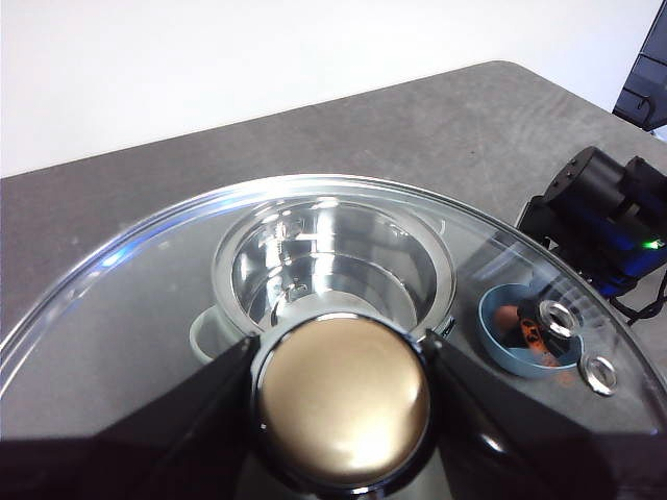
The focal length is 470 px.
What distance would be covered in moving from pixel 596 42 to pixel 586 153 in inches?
45.35

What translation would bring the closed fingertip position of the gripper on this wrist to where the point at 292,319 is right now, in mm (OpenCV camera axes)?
(-13, -13, -11)

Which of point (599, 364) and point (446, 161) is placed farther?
point (446, 161)

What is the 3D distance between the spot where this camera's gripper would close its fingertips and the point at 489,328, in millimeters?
421

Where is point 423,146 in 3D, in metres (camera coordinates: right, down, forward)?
(0.149, -0.190, 0.860)

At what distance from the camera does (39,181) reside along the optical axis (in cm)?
75.0

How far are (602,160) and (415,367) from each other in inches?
15.24

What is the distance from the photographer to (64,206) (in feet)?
2.32

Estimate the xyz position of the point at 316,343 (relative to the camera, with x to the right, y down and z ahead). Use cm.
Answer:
(-0.6, 2.1, 10.7)

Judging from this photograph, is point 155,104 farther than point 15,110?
Yes

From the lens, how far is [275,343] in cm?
10.8

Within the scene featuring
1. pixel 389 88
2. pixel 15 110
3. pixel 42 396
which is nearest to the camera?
pixel 42 396

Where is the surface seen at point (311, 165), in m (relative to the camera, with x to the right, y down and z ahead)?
(-0.052, -0.146, 0.803)

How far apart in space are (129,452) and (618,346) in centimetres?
16.5

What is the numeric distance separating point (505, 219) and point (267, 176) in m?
0.38

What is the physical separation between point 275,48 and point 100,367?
0.61 meters

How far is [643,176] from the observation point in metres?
0.40

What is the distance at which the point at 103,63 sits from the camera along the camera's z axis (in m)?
0.72

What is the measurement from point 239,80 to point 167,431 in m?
0.86

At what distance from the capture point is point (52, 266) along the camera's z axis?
0.62 meters

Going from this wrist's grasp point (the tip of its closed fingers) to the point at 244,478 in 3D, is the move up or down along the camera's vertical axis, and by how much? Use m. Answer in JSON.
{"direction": "down", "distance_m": 0.022}

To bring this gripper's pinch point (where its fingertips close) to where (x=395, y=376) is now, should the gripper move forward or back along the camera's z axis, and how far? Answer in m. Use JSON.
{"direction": "back", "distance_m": 0.020}

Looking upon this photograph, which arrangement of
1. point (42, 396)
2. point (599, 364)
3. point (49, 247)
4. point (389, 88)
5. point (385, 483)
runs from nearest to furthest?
point (385, 483) < point (599, 364) < point (42, 396) < point (49, 247) < point (389, 88)

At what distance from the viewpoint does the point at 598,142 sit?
890 millimetres

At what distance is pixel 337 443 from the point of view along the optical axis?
0.09 m

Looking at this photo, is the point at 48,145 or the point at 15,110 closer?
the point at 15,110

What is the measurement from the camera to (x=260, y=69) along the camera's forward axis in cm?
86.1
